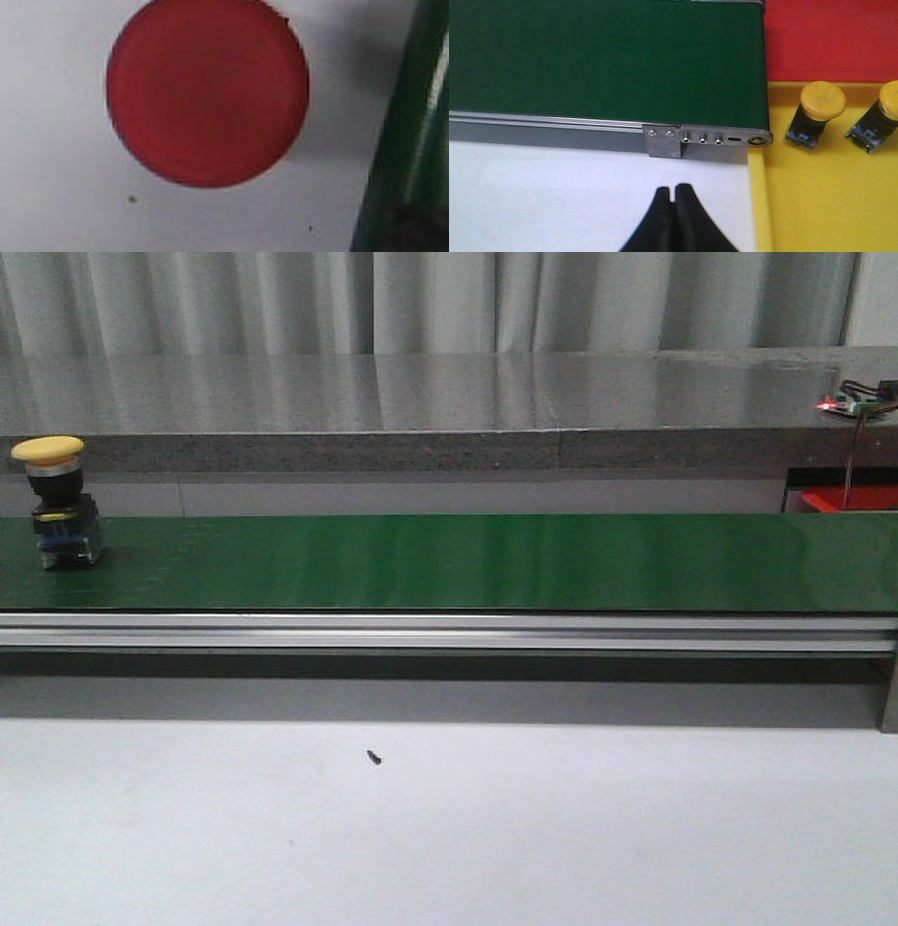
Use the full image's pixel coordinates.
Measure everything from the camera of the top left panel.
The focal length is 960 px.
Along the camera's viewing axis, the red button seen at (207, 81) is 18.0 centimetres out.
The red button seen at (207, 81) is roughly 3.8 centimetres across.
